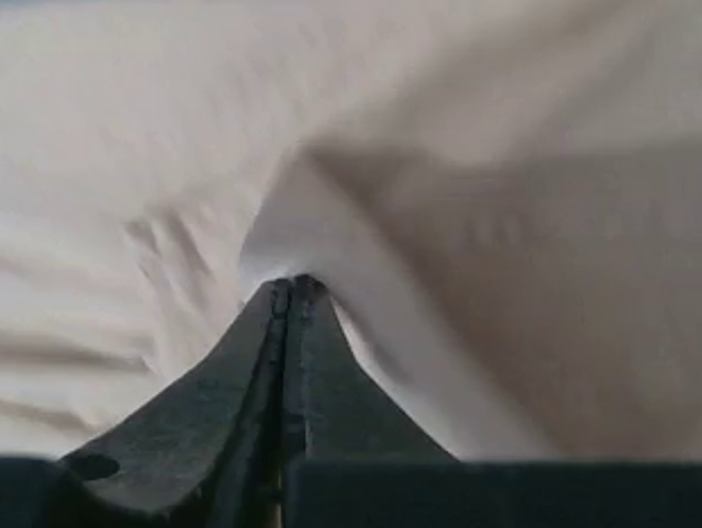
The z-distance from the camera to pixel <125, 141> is 11 inches.
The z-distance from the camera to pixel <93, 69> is 11 inches.
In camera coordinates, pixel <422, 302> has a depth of 9 inches.
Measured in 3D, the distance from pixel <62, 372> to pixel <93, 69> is 4 inches.
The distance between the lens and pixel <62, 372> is 13 inches.
